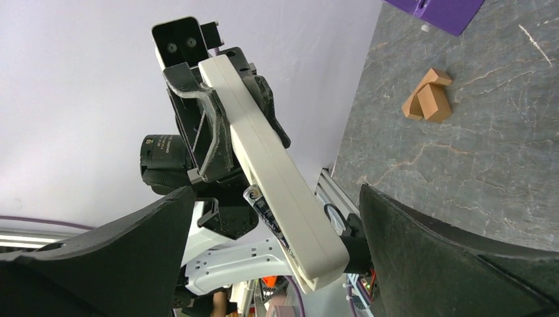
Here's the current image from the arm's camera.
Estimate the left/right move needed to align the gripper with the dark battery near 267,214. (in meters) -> left: 0.004 m
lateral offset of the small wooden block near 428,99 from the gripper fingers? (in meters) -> right: 0.214 m
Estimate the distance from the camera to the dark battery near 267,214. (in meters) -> approx. 0.136 m
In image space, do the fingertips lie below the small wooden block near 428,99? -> yes
